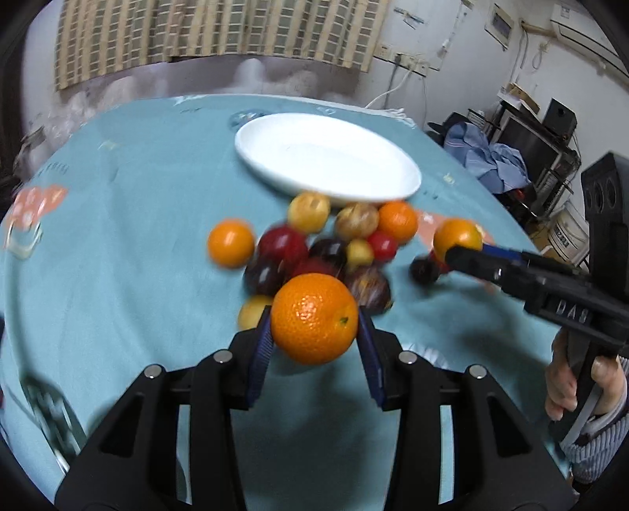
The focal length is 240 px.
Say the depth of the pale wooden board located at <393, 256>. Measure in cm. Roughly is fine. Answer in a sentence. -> I don't see a pale wooden board.
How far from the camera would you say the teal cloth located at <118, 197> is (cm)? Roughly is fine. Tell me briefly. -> Somewhere near 20 cm.
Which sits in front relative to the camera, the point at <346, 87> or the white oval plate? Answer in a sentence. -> The white oval plate sits closer.
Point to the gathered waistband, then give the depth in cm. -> I can't see the gathered waistband here.
